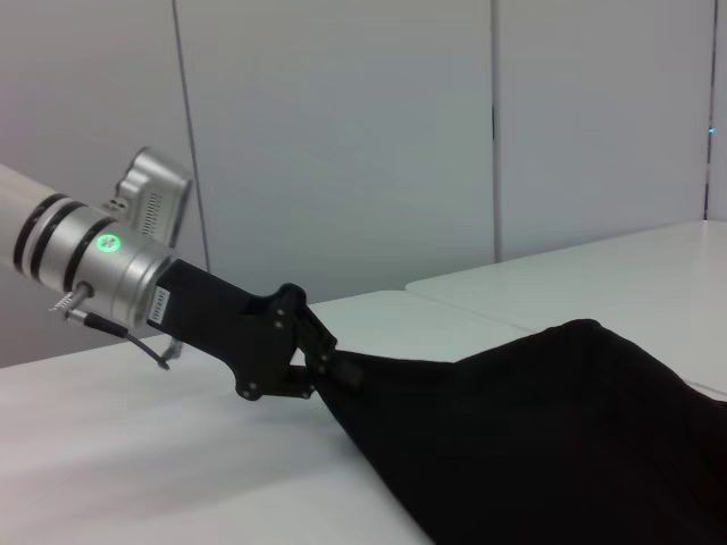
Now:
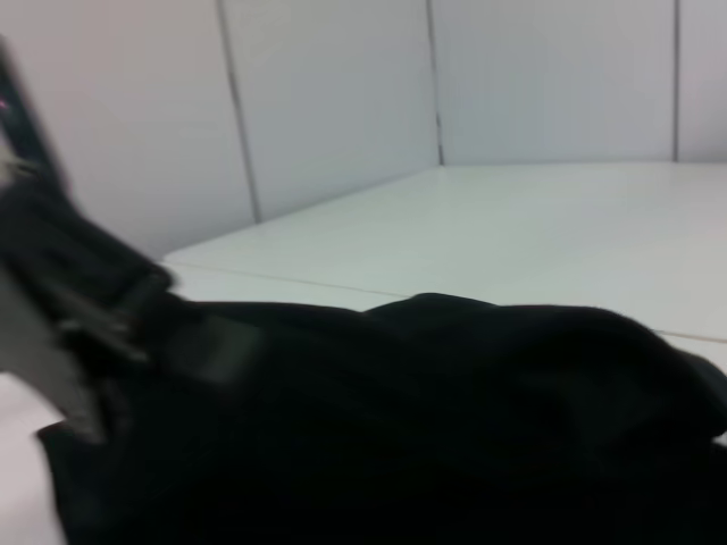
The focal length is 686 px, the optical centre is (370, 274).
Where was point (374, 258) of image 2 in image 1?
[634, 322]
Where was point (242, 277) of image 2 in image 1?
[487, 321]
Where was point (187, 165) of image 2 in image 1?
[440, 197]
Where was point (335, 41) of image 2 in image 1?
[608, 82]
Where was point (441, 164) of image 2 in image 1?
[704, 218]
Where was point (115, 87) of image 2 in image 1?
[386, 120]
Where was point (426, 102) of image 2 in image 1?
[699, 151]
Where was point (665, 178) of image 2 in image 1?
out of view
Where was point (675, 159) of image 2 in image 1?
out of view
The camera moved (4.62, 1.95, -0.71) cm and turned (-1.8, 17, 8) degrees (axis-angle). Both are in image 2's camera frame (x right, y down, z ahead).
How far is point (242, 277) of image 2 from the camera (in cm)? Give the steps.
In image 1: (487, 321)
Lens distortion: small
With the camera's turn undone = (487, 321) rotated by (1.8, -17, -8) degrees = (286, 297)
Disparity in x = 286 - 242 = 44 px
Pixels from centre = 286 - 370 = -84 px
Depth = (focal length * move right - pixels from centre * move ahead) / disparity = (686 * 4.62 - (-84) * (-0.71)) / 44 = (3169.32 - 59.64) / 44 = 3109.68 / 44 = 70.7 cm
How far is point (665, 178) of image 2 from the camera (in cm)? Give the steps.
In image 1: out of view, so can't triangulate
Depth ≈ 87.5 cm
